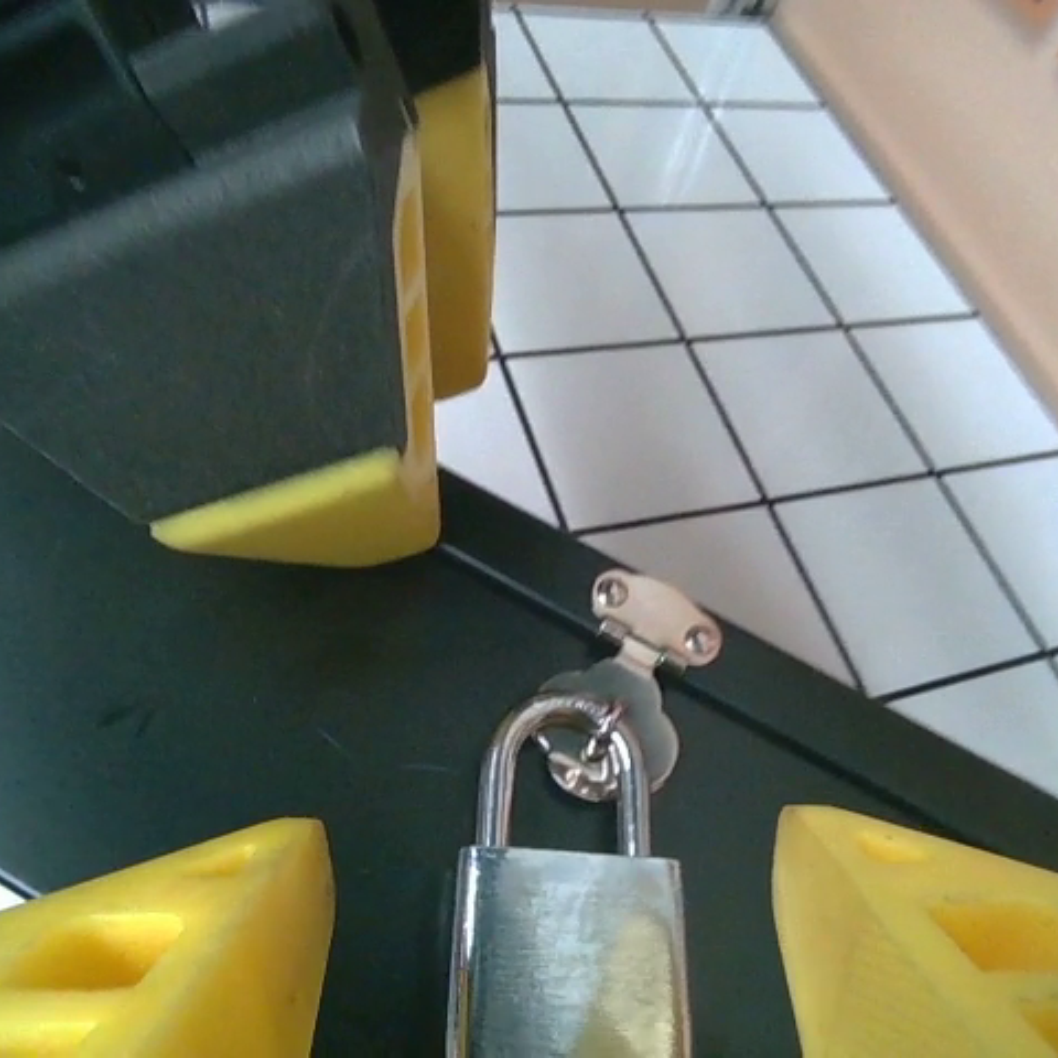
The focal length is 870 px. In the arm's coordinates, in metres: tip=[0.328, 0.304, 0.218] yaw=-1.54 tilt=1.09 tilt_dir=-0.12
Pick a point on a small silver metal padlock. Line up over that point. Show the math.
Small silver metal padlock: pixel (567, 970)
Where the gripper would land: (517, 891)
Gap right in the image ≈ 0.007 m
Gap up in the image ≈ -0.008 m
Image right, in the arm's axes = (cos(yaw), sin(yaw)) = (cos(-1.54), sin(-1.54)) = (0.031, -1.000)
Image up, in the arm's axes = (-sin(yaw), cos(yaw)) = (1.000, 0.031)
Move = gap right · image right + gap up · image up = 0.007 · (0.031, -1.000) + (-0.008) · (1.000, 0.031) = (-0.008, -0.007) m
Goal = tip + move = (0.328, 0.304) + (-0.008, -0.007) = (0.320, 0.297) m
Distance to move = √((-0.008)² + (-0.007)²) = 0.011 m
Lined up before the move (within 0.02 m)? 0.011 < 0.02, so yes
